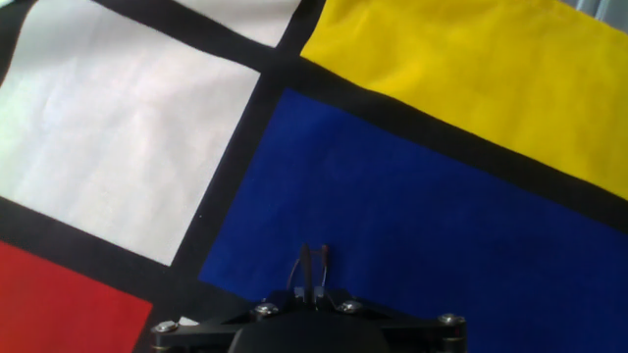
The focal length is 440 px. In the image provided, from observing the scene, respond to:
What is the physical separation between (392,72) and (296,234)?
151mm

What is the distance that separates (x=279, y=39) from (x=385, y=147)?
11.9cm

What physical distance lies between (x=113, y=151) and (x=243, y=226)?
108 mm

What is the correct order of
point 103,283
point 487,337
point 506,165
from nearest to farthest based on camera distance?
1. point 103,283
2. point 487,337
3. point 506,165

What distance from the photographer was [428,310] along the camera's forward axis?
1.069 ft

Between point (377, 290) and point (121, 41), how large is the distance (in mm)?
266

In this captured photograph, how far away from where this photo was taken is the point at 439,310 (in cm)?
32.7

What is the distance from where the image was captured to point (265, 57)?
13.63 inches

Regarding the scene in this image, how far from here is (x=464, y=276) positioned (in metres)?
0.33

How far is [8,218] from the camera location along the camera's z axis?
0.998 feet

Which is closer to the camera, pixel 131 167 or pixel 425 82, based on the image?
pixel 131 167

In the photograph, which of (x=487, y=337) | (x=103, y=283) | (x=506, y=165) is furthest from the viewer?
(x=506, y=165)

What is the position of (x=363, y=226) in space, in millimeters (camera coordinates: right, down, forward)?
(35, 40, 332)

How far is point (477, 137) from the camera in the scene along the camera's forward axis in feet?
1.17

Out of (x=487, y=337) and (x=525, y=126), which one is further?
(x=525, y=126)

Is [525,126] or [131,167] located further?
[525,126]

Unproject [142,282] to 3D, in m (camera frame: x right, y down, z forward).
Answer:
(-0.120, 0.076, 0.307)

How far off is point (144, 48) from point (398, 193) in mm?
222

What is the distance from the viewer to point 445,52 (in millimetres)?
365

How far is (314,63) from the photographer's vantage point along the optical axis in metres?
0.35

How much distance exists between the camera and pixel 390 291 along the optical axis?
325 millimetres

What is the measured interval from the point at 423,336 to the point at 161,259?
23.4 centimetres

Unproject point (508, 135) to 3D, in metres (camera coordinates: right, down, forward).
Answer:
(0.154, -0.030, 0.358)
